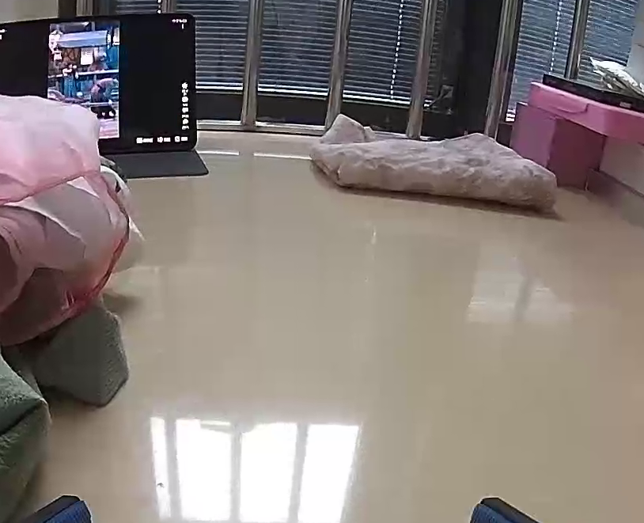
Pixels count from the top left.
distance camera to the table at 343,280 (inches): 17
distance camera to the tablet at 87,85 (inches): 28
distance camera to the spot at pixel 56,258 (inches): 10
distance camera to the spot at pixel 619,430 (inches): 11
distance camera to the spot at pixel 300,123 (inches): 38
